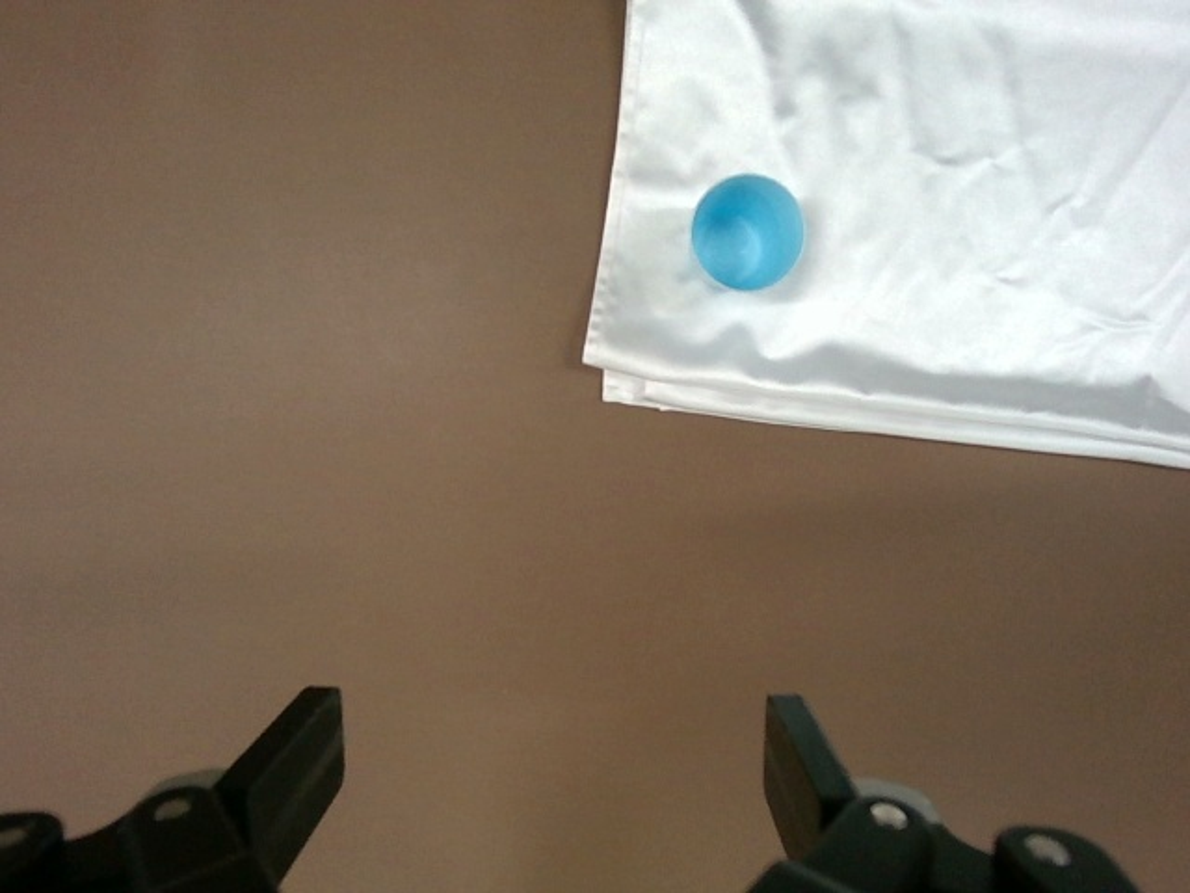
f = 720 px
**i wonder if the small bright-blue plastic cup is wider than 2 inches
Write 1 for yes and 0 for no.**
1

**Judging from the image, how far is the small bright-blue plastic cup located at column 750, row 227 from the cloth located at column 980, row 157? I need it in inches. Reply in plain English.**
Measured point to point, the small bright-blue plastic cup located at column 750, row 227 and the cloth located at column 980, row 157 are 8.4 inches apart.

